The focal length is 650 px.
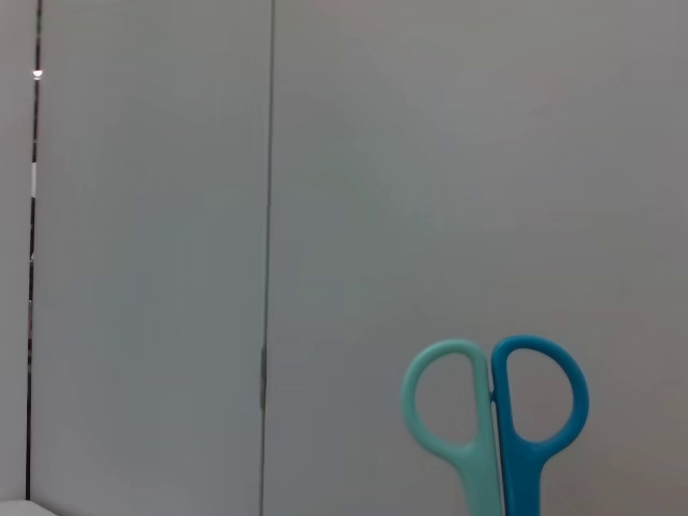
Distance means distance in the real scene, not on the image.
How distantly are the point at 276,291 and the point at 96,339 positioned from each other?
0.856 feet

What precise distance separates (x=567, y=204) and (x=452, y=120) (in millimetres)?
95

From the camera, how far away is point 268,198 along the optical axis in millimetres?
514

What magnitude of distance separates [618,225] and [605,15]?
11.7 cm

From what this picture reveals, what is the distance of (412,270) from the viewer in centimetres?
42.6

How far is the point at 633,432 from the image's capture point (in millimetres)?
334

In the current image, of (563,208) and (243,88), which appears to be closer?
(563,208)

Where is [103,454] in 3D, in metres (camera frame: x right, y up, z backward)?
(-0.245, -0.192, -0.649)

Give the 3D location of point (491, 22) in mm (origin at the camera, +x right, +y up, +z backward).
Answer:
(86, 146, -403)

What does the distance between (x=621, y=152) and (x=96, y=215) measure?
0.511 meters

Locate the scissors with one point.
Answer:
(521, 462)

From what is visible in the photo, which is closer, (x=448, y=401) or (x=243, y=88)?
(x=448, y=401)

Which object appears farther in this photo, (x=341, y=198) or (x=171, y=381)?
(x=171, y=381)

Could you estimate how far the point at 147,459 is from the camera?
1.981ft

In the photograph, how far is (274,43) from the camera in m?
0.518

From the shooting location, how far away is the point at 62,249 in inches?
27.66

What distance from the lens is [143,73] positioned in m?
0.620

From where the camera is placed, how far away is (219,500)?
0.542 m
